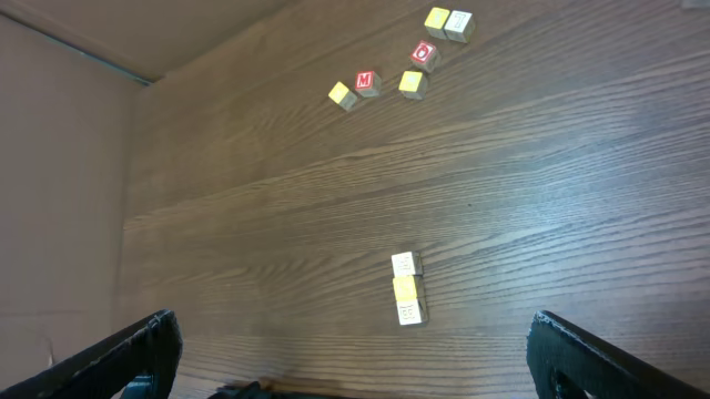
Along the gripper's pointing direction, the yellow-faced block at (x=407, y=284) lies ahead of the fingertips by 12.2 inches.
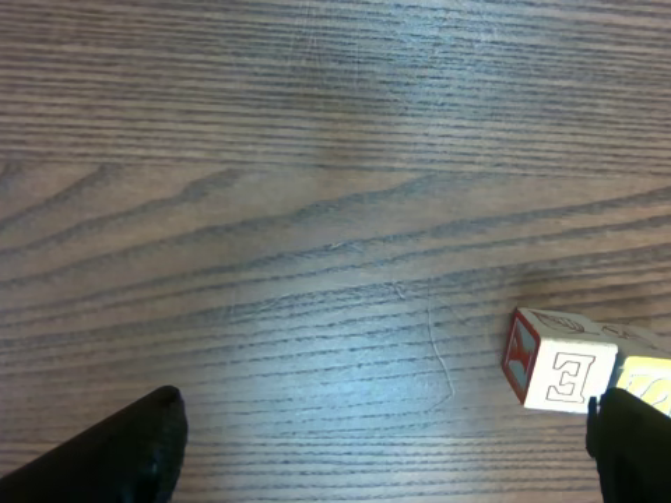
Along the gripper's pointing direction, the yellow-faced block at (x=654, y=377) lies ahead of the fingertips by 2.4 inches.
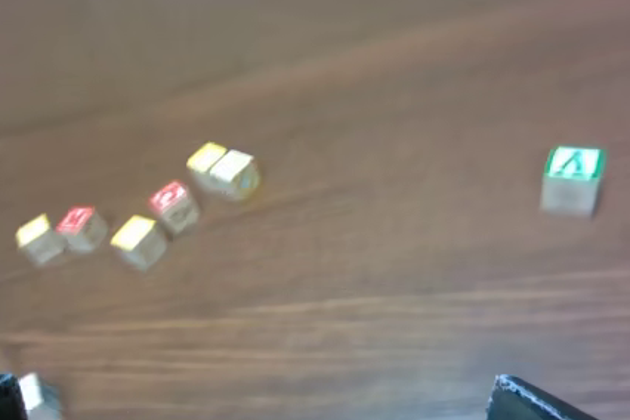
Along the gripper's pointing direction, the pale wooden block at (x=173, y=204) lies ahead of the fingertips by 12.5 inches.
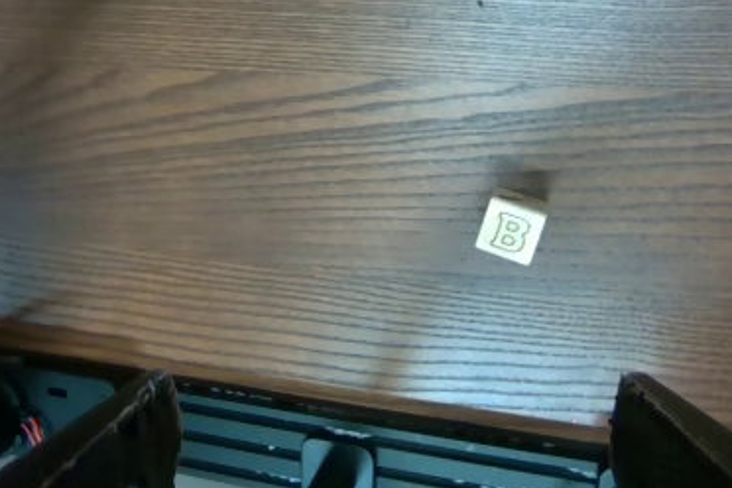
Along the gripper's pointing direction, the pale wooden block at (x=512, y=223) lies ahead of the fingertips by 8.6 inches.
